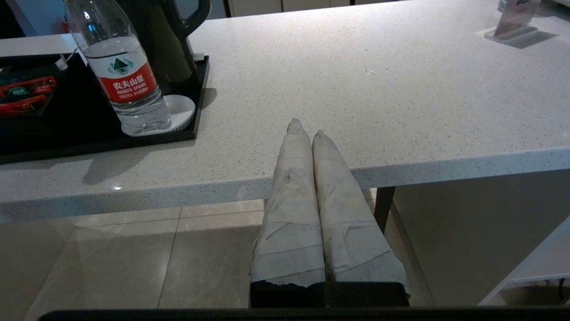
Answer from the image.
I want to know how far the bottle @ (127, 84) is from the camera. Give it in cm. 33.9
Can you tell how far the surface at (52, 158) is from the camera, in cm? 38.0
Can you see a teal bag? No.
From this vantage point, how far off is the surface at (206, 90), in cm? 48.4
